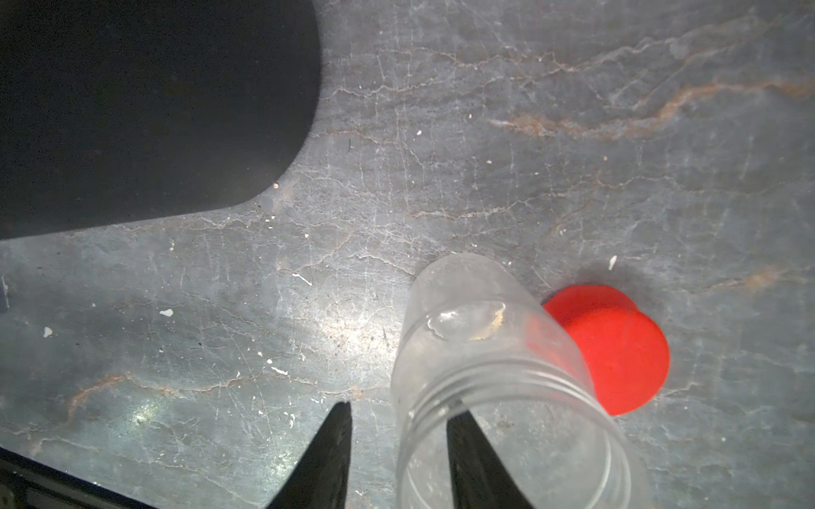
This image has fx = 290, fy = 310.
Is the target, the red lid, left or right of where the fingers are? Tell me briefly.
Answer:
Right, no doubt.
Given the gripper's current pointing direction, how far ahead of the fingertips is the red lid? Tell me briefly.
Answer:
About 2.4 inches.
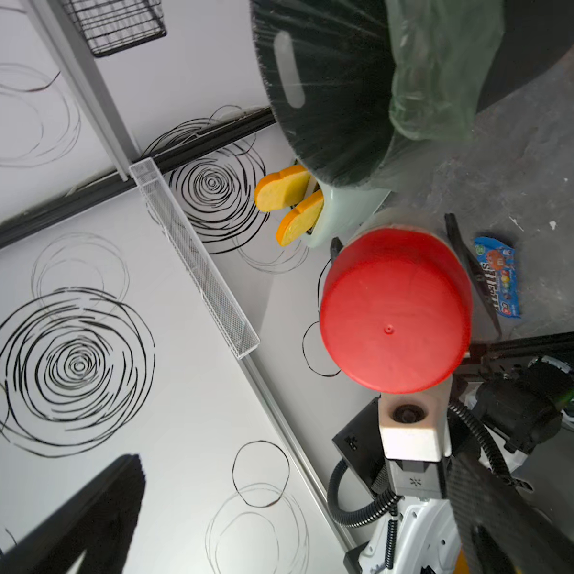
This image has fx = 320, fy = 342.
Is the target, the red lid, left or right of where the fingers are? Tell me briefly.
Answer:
Right, no doubt.
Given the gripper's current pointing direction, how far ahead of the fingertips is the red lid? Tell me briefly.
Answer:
About 2.0 inches.
